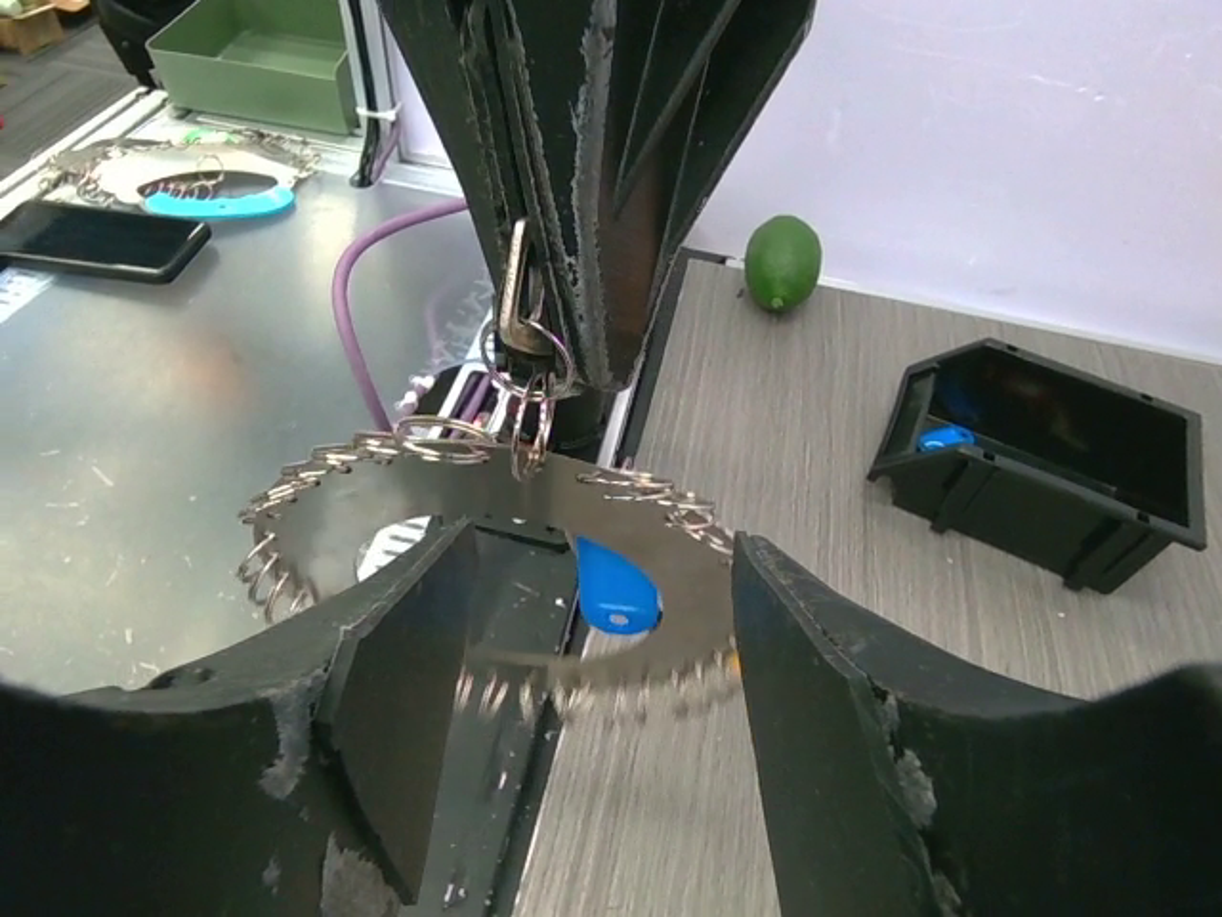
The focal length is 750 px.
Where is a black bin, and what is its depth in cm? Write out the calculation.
Pixel: (999, 419)
Opposite edges: (1019, 557), (1086, 374)
Size in pixels = sqrt((1086 - 1019)**2 + (557 - 374)**2) = 195 px
Real size ~ 13.2 cm
Distance from the camera = focal length * real size / size in pixels = 750 * 13.2 / 195 = 50.8 cm
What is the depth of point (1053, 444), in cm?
53.4
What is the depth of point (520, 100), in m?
0.105
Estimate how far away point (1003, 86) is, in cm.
58.2
